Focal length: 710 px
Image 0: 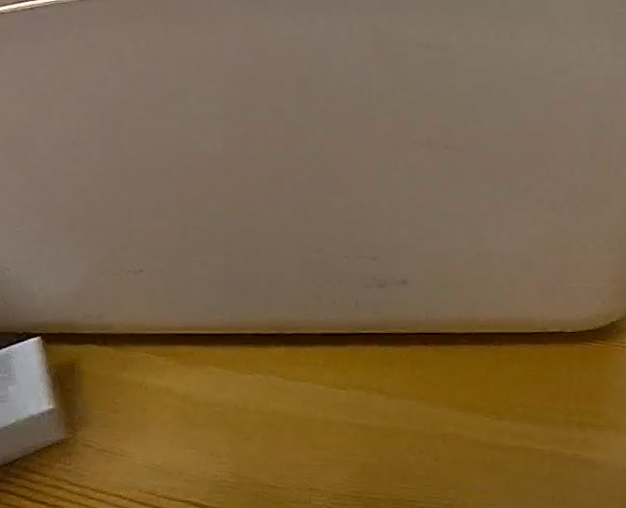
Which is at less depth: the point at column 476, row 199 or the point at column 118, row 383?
point at column 476, row 199
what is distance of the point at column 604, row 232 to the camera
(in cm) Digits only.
18
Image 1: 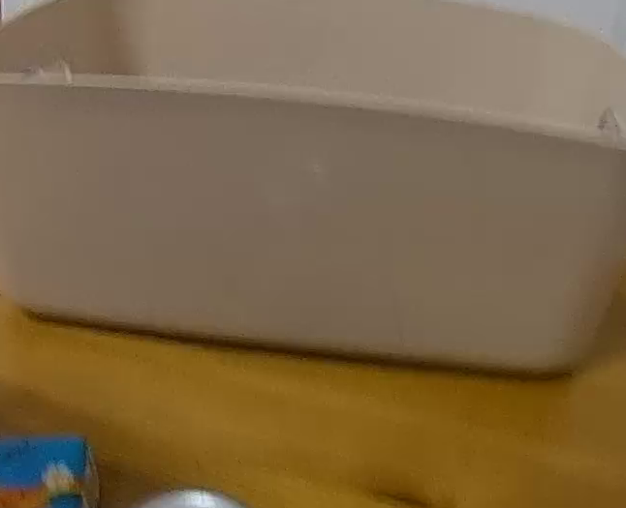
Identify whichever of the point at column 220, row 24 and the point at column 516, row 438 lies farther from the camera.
point at column 220, row 24
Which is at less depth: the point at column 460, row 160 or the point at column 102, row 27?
point at column 460, row 160
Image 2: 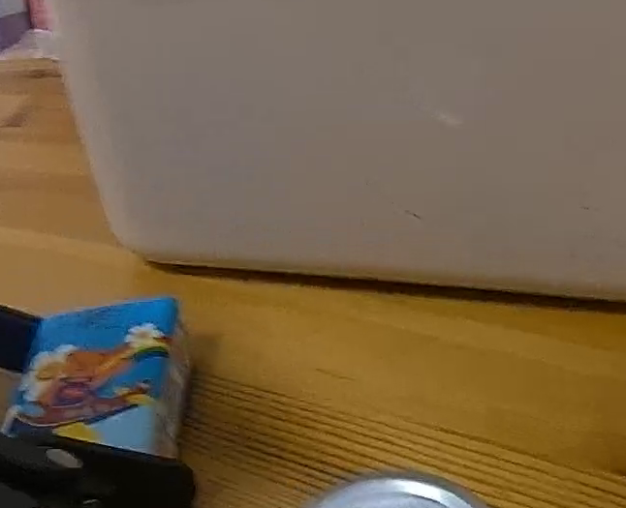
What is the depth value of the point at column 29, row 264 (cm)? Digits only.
29
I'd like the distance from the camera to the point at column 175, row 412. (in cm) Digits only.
20
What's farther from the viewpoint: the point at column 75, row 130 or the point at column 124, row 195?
point at column 75, row 130
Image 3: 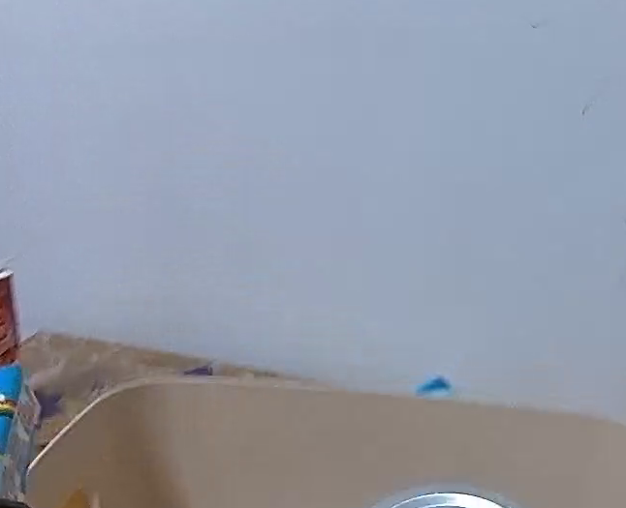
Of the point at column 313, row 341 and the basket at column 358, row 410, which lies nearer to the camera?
basket at column 358, row 410
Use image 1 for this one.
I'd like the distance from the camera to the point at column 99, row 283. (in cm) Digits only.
28
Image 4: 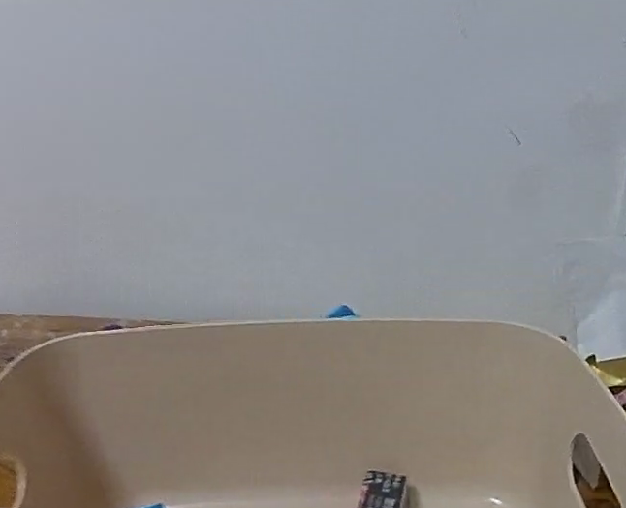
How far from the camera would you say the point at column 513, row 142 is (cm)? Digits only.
55
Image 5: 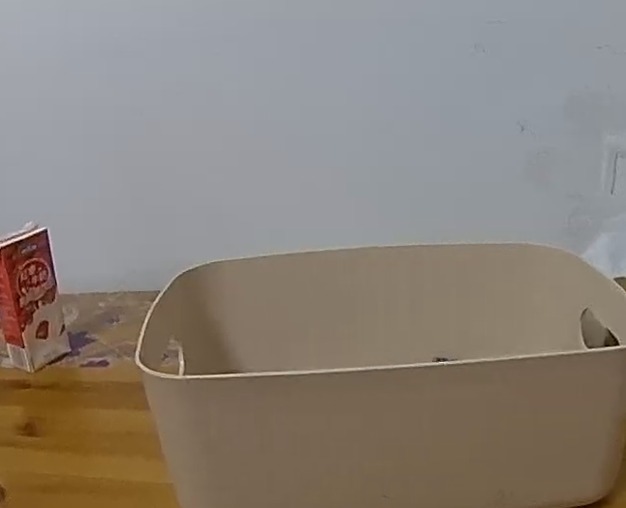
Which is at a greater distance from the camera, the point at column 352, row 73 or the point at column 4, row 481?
point at column 352, row 73
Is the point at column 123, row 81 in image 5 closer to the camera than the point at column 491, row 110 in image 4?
no
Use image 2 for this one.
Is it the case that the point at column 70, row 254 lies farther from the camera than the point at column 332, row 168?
yes
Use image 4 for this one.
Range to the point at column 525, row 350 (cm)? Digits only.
37
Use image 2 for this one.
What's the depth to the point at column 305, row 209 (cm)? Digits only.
22
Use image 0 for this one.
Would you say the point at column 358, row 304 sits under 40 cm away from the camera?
yes
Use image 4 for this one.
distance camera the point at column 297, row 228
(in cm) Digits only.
62
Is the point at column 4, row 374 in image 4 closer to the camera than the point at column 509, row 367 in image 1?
no
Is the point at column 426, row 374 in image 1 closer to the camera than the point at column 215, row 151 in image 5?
yes
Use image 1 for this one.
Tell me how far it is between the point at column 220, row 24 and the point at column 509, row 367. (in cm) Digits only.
26
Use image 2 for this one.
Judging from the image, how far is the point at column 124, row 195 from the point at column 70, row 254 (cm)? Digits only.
6
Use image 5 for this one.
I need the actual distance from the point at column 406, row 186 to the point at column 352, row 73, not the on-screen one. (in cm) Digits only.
13
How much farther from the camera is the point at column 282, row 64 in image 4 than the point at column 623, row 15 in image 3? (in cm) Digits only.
9
